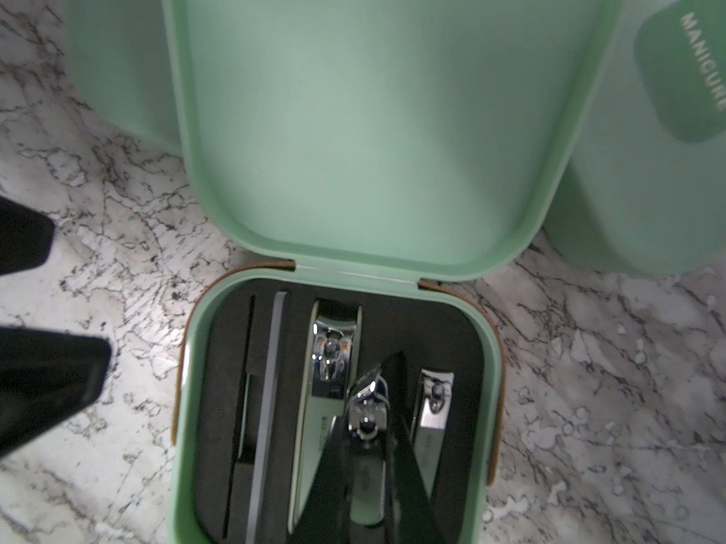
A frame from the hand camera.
1. Range to the point at x=355, y=165?
approximately 8.5 cm
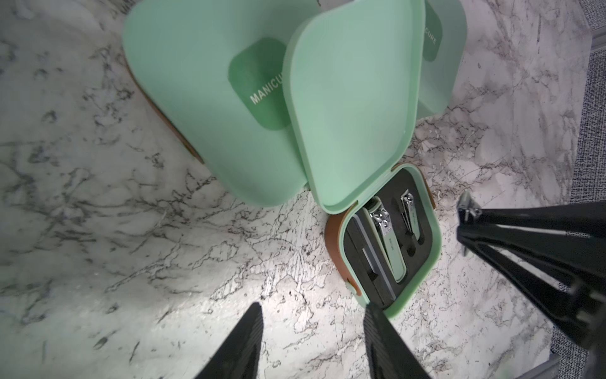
2. Range to the point at x=264, y=150?
approximately 11.4 cm
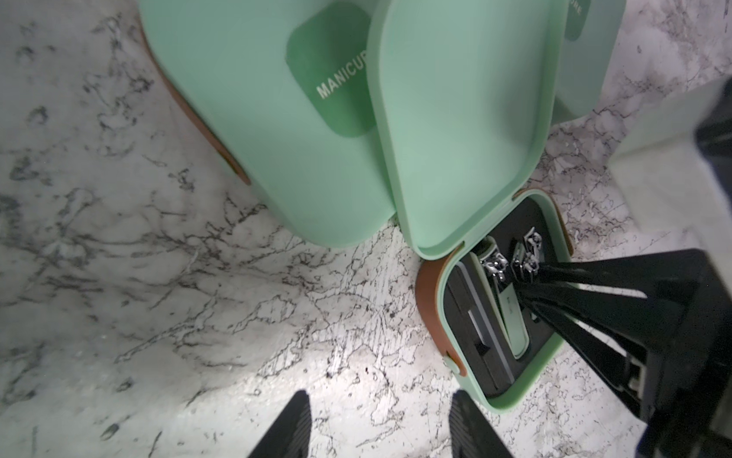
3. Range to the point at x=102, y=46?
approximately 10.2 cm
